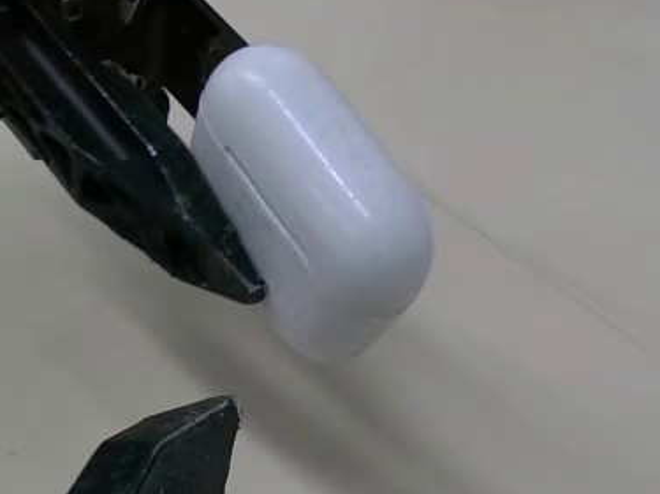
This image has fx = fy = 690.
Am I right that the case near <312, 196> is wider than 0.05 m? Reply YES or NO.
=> NO
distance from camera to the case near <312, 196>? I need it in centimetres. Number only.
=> 11.7
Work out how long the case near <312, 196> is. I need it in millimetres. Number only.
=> 57
